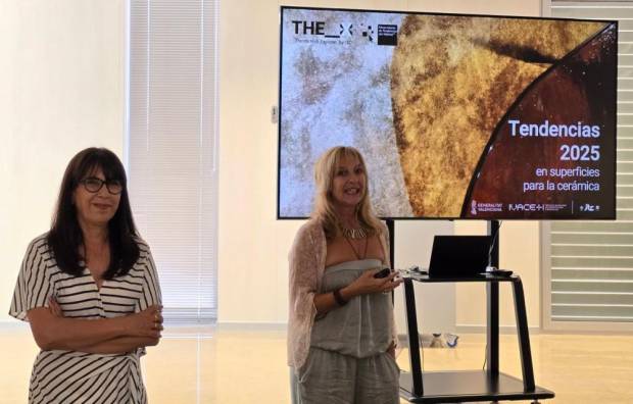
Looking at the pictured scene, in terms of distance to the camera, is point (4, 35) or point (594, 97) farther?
point (4, 35)

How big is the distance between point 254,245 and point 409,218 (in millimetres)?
3307

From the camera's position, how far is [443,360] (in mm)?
6637

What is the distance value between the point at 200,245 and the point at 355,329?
5.48 m

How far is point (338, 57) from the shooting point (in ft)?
16.4

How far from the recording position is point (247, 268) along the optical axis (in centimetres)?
810

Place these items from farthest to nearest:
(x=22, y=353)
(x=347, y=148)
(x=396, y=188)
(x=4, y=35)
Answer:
(x=4, y=35) > (x=22, y=353) > (x=396, y=188) > (x=347, y=148)

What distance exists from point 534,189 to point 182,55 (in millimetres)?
4282

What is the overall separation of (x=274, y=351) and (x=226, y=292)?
49.8 inches

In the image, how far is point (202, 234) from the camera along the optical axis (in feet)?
27.0

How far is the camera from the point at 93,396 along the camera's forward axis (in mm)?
2184

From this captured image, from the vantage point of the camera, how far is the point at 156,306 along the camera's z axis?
2307mm

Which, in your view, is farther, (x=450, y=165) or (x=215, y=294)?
(x=215, y=294)

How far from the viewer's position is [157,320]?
2266 millimetres

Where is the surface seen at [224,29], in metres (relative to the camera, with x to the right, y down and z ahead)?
(-0.92, -1.72, 8.09)

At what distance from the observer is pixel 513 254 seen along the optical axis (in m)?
8.17

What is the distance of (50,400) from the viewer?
2189 millimetres

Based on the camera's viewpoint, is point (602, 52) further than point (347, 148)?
Yes

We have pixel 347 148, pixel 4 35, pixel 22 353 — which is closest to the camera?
pixel 347 148

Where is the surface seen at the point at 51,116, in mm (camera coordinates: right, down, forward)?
(-2616, -842, 8031)

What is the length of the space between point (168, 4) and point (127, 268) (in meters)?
6.37

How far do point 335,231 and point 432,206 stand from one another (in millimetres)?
2204

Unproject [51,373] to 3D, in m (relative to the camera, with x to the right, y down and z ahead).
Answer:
(-0.72, 0.47, 2.21)
